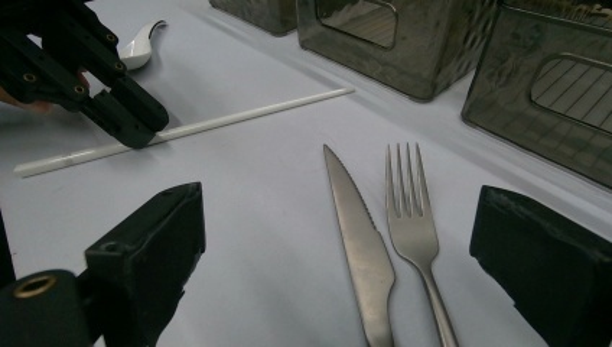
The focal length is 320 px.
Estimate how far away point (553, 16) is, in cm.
15.2
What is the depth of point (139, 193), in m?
0.199
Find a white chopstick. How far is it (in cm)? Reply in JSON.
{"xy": [39, 166], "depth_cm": 22.3}
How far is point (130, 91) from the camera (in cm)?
21.5
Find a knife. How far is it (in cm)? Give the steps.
Location: (373, 275)
Edges: (345, 248), (381, 240)
Apparent size = sqrt((381 - 345)^2 + (248 - 240)^2) = 37 px
True size: about 1.8 cm
Distance = focal length * true size / apparent size = 320 * 1.8 / 37 = 15.6 cm
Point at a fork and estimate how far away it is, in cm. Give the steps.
Location: (409, 207)
Edges: (398, 251), (437, 243)
Apparent size = sqrt((437 - 398)^2 + (251 - 243)^2) = 40 px
True size: about 2.0 cm
Distance = focal length * true size / apparent size = 320 * 2.0 / 40 = 16.0 cm
